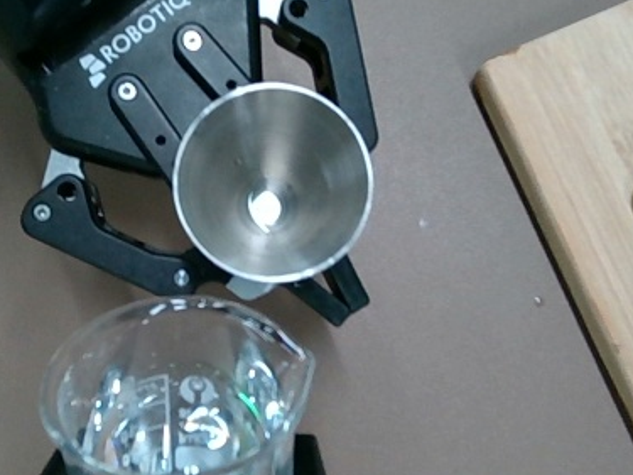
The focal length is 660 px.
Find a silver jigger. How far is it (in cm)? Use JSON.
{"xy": [272, 173], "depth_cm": 17.2}
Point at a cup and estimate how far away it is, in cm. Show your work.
Position in the image: (174, 398)
Edge pixels: (68, 464), (291, 464)
Size in pixels = 291 - 68 = 223 px
Real size ≈ 4.4 cm
Depth = focal length · real size / size in pixels = 660 · 4.4 / 223 = 13.0 cm
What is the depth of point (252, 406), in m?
0.134
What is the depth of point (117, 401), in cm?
13.5
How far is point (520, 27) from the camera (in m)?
0.287
